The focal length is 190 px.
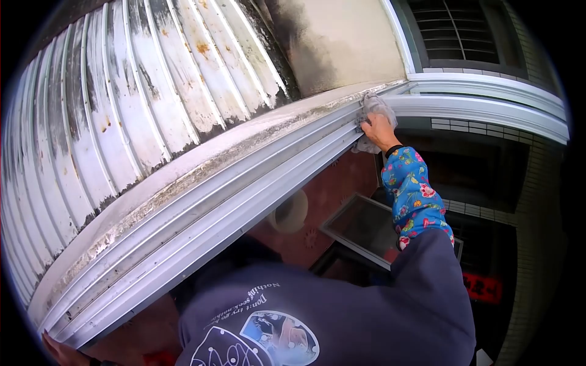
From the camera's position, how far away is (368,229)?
1481 millimetres

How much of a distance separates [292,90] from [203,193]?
63.46 inches

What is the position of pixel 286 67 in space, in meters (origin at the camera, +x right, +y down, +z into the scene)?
(0.004, -1.122, 1.501)

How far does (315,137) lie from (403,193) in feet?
0.713

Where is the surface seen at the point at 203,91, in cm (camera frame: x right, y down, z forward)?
(-61.1, -72.4, 117.8)

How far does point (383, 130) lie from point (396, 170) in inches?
4.16

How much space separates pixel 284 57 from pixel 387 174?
5.328ft

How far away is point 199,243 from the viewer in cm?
26.1

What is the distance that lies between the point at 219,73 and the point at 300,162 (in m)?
1.303

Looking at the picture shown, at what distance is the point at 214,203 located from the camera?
0.926 feet

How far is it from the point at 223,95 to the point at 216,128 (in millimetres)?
273

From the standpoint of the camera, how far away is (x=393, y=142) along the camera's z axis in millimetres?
374

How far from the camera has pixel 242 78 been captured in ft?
4.349

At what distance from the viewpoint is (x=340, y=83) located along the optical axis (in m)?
1.223

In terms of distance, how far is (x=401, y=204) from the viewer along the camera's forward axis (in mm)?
308

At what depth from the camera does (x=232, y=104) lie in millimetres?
1316

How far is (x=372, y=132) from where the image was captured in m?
0.405

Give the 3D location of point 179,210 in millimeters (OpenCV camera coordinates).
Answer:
(-159, 34, 250)
